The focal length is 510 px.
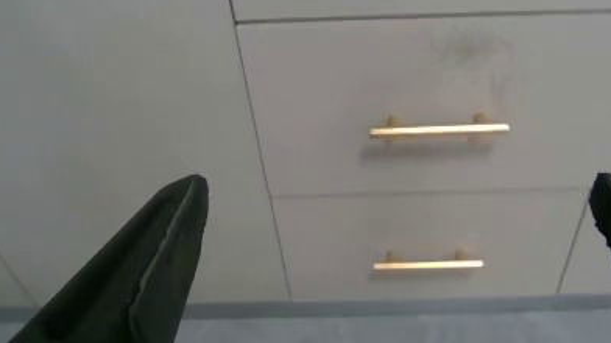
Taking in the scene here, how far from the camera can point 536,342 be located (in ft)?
2.416

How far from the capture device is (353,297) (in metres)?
0.791

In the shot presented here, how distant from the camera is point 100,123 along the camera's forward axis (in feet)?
1.969

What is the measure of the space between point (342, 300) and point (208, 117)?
0.380 meters

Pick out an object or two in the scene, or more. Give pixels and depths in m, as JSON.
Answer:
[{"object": "drawers", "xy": [438, 75], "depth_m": 0.527}]

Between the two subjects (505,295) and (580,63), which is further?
(505,295)

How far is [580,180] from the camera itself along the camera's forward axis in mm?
603

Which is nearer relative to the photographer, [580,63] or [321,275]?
[580,63]

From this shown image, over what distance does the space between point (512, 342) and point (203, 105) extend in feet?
1.867

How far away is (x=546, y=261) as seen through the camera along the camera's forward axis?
70.6cm

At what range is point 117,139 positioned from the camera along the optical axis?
2.004 ft

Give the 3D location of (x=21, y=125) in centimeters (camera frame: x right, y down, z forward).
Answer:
(-31.6, -5.0, 61.3)

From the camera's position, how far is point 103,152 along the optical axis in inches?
24.65

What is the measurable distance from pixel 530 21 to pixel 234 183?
379mm

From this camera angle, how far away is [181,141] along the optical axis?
0.602 metres

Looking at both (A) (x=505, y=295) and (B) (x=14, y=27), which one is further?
(A) (x=505, y=295)

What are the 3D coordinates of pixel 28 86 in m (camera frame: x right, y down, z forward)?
(-0.289, -0.089, 0.578)

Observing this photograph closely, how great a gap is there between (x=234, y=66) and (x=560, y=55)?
13.09 inches
